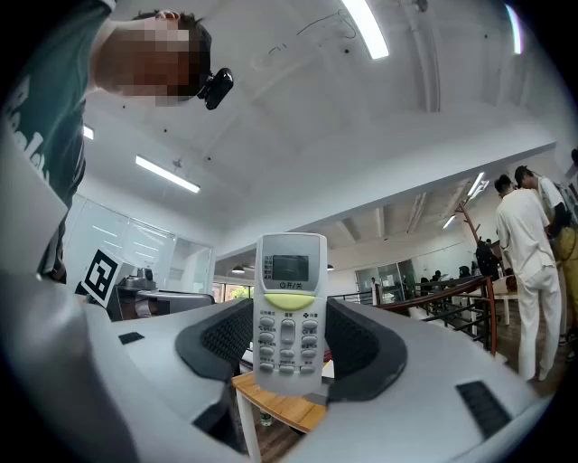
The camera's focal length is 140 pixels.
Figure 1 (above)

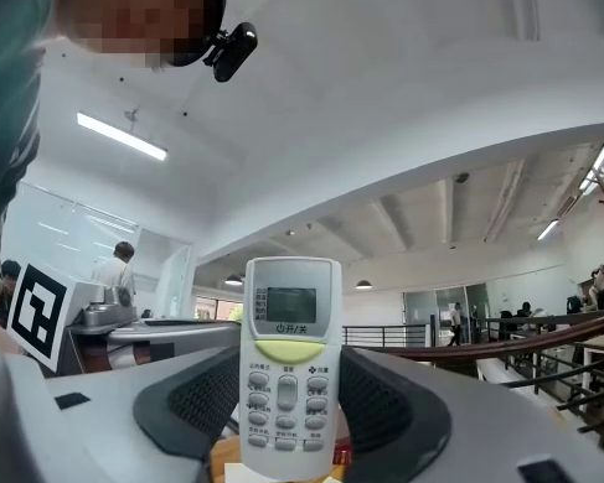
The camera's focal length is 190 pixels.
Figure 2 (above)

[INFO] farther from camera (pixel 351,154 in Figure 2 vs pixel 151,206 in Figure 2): Pixel 151,206 in Figure 2.
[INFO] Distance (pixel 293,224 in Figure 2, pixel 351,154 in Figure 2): 3 feet.
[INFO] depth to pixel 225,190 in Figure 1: 11 feet.
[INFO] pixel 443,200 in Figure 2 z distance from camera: 12 feet.
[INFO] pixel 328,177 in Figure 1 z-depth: 7 feet.
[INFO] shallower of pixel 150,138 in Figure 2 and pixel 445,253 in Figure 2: Pixel 150,138 in Figure 2.
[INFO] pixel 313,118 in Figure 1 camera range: 6 feet.
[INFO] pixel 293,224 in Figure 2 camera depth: 7 feet.
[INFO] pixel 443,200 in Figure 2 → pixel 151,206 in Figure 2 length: 19 feet.
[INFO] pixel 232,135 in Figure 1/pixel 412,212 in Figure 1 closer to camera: Pixel 232,135 in Figure 1.
